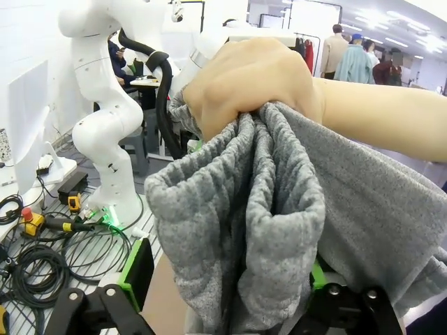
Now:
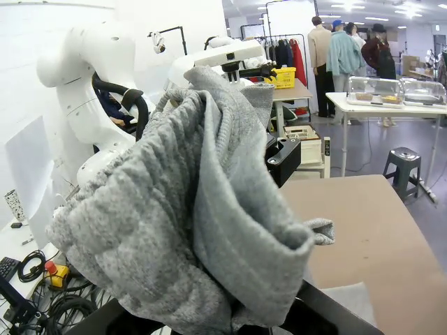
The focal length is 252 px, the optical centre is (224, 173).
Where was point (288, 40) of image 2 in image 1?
[304, 40]
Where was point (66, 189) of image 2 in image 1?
[53, 136]
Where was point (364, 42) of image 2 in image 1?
[377, 62]
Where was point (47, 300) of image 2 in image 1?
[18, 246]
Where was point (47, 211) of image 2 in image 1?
[34, 157]
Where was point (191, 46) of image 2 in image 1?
[208, 23]
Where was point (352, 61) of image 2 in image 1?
[361, 77]
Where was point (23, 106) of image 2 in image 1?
[29, 45]
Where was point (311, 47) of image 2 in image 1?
[325, 53]
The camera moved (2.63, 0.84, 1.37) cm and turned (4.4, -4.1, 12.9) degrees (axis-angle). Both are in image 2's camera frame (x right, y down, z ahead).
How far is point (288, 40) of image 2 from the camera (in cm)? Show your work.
In image 1: (304, 40)
Lens distortion: too large to triangulate
Estimated depth ≈ 370.2 cm
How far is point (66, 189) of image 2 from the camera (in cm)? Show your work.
In image 1: (53, 136)
Lens distortion: too large to triangulate
Estimated depth ≈ 286.0 cm
